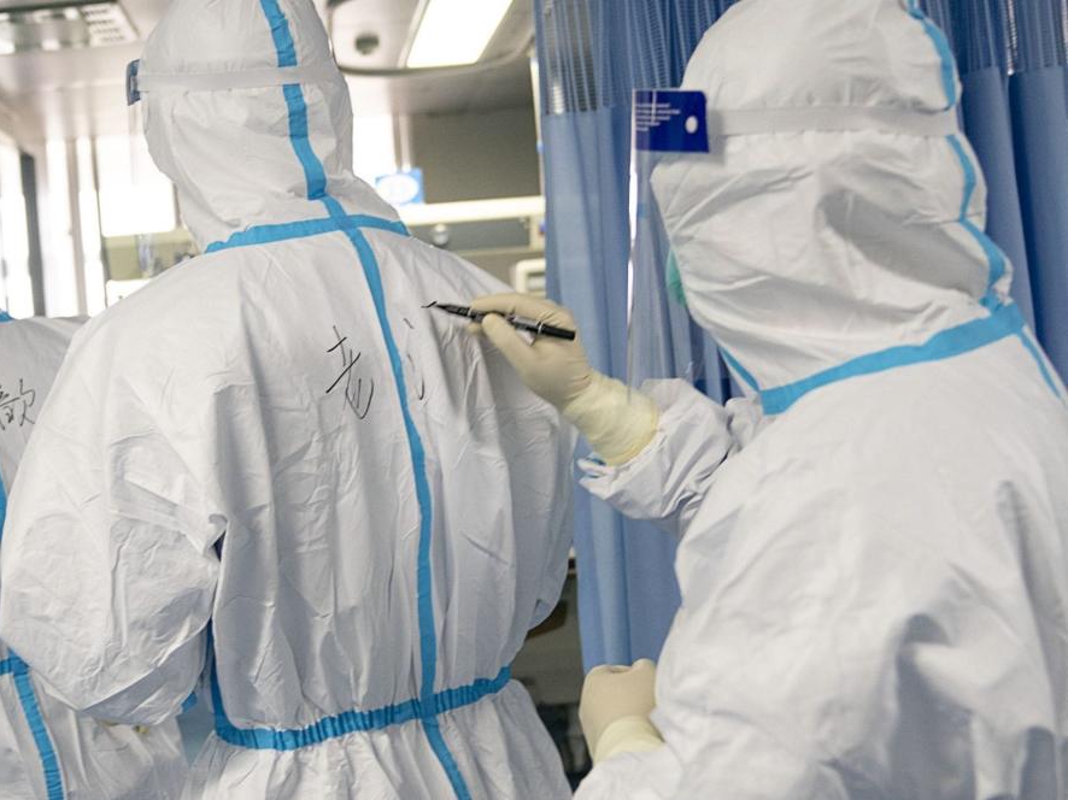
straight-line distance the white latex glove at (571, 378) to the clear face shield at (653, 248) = 0.14 meters.
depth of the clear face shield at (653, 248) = 1.76 meters.
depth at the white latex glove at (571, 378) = 1.80 meters.
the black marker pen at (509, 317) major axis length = 0.13 meters.
